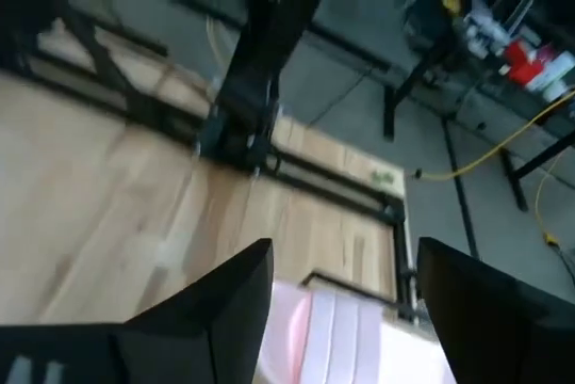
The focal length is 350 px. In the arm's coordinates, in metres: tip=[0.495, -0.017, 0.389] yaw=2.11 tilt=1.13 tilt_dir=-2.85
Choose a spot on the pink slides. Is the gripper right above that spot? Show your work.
Pink slides: pixel (327, 331)
Where the gripper would land: below the picture
Gap right in the picture ≈ 0.115 m
Gap up in the picture ≈ 0.060 m
Picture right, in the arm's axes = (cos(yaw), sin(yaw)) = (cos(2.11), sin(2.11)) = (-0.513, 0.858)
Picture up, in the arm's axes = (-sin(yaw), cos(yaw)) = (-0.858, -0.513)
Move = gap right × picture right + gap up × picture up = 0.115 × (-0.513, 0.858) + 0.060 × (-0.858, -0.513) = (-0.110, 0.068) m
New position = tip + move = (0.495, -0.017) + (-0.110, 0.068) = (0.385, 0.051) m
Length of the move = √((-0.110)² + 0.068²) = 0.129 m
Lined up (within 0.02 m)? 0.129 ≥ 0.02, so no
